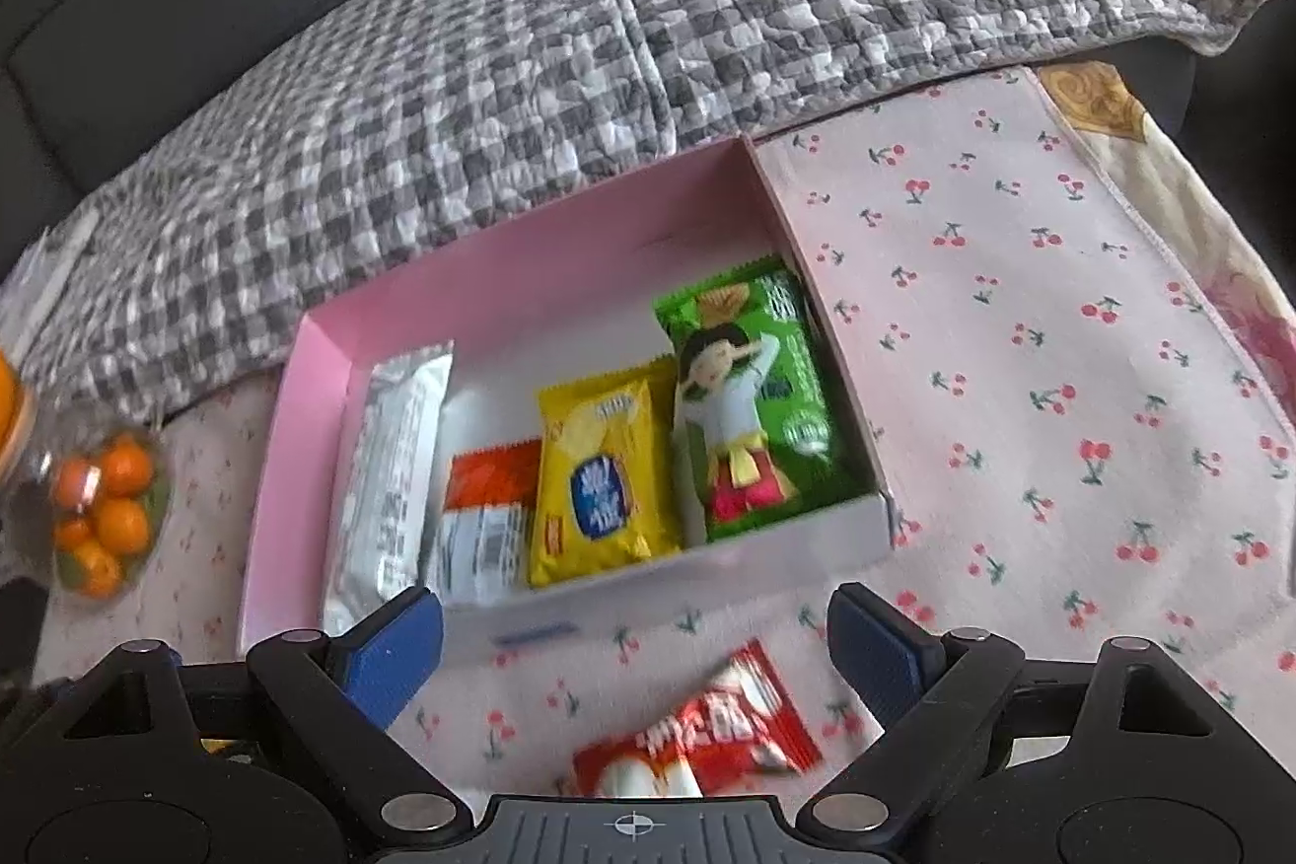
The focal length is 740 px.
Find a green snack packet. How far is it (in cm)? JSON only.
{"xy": [753, 411], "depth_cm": 22.8}
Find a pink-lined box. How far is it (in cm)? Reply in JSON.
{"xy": [539, 301], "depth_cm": 36.4}
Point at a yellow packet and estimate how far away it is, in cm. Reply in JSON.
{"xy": [605, 487], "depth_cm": 25.9}
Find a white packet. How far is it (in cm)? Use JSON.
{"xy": [375, 545], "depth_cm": 27.7}
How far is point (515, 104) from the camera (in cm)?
36.6
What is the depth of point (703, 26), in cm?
35.0
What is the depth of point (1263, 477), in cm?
18.6
